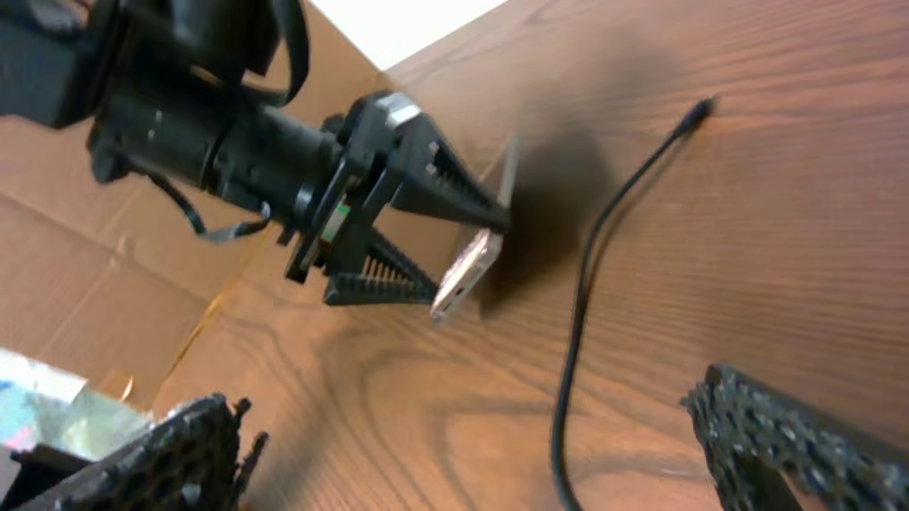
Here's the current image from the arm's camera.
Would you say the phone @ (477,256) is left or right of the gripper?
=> right
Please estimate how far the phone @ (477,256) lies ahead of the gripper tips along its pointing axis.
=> 166 mm
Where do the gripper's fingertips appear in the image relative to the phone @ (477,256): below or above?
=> below
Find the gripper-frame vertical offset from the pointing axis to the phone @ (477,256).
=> down by 39 mm
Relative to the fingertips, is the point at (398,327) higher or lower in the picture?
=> higher
